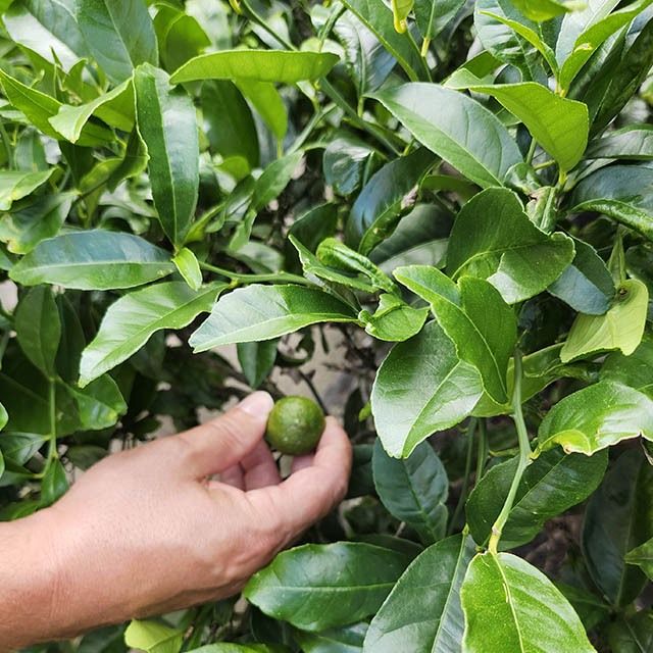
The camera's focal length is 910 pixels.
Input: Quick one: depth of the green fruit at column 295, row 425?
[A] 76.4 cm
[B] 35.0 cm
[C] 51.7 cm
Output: C
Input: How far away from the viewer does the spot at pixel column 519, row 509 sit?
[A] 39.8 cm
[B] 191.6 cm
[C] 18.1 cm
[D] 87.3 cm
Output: A
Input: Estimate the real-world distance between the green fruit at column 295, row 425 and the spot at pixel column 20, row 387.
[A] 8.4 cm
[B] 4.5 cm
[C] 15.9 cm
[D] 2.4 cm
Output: C
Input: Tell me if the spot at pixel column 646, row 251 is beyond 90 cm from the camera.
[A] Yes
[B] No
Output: B
